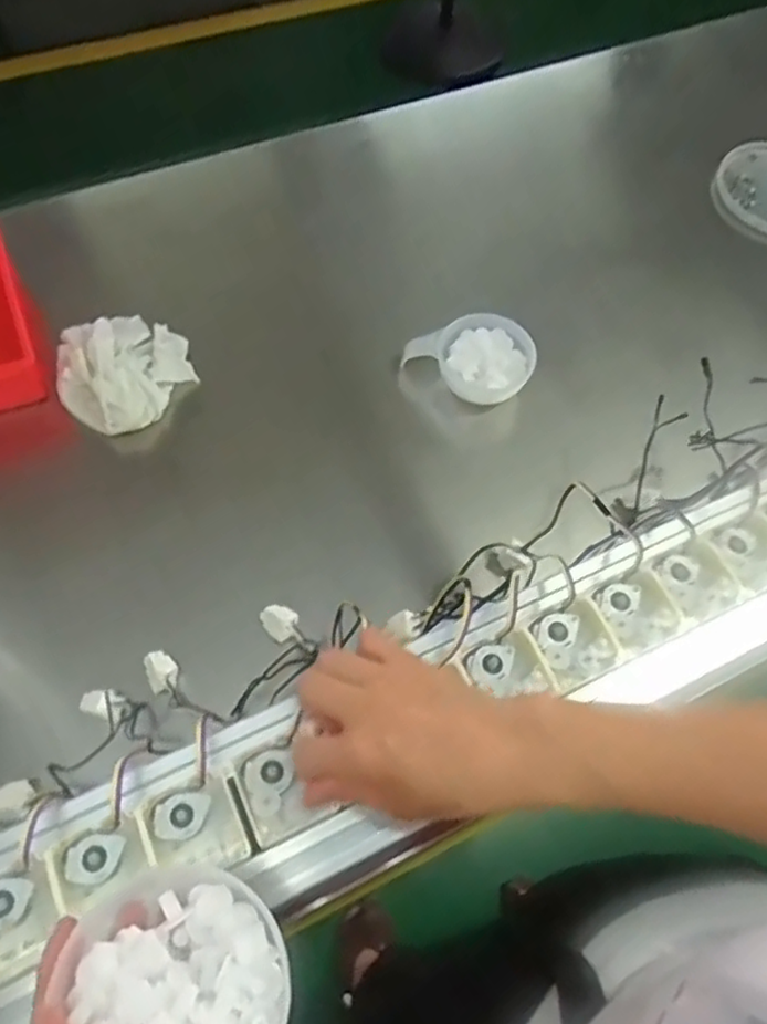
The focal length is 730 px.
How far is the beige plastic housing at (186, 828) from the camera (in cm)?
41.7
